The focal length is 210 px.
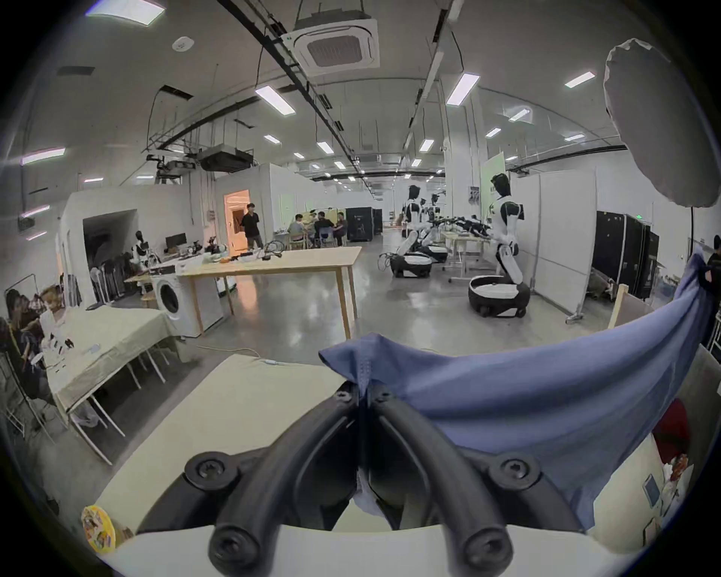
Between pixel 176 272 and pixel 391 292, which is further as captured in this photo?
pixel 391 292

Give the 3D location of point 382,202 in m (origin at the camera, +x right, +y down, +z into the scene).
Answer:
(0.778, -3.106, 7.225)

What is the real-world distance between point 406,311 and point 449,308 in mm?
529

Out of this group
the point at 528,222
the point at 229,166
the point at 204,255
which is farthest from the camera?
the point at 229,166

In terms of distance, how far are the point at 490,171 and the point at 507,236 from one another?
2035 millimetres

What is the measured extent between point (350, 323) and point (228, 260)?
1422mm

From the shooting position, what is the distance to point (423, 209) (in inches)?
128.43

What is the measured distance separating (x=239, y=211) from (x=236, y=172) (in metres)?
1.36

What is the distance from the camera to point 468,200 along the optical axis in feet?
15.42

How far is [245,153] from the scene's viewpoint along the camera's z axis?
5.12m

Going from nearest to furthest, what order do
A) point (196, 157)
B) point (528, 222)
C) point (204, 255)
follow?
point (204, 255)
point (528, 222)
point (196, 157)

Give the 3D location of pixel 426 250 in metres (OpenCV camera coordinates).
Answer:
(1.366, -0.797, 4.266)

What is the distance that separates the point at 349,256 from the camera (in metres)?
1.70

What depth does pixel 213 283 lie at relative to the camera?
2.17 metres

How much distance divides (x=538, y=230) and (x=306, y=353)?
337.1 centimetres

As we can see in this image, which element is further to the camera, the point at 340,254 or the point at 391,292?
the point at 391,292

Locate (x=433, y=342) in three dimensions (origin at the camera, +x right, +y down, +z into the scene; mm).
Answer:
(645, 477, 1785)

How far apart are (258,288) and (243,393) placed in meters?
3.27

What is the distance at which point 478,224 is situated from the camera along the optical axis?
1.77 meters

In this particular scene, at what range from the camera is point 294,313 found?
101.08 inches

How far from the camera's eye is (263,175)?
564.2 centimetres

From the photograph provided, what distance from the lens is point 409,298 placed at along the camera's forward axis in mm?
2790

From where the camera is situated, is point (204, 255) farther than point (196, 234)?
No
